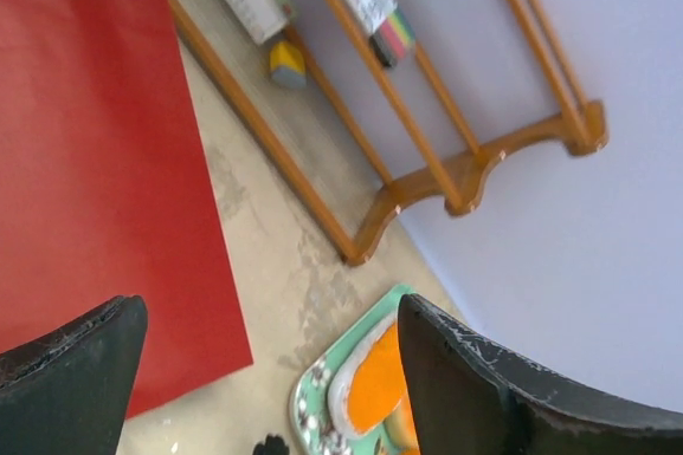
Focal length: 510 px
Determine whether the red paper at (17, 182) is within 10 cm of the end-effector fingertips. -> no
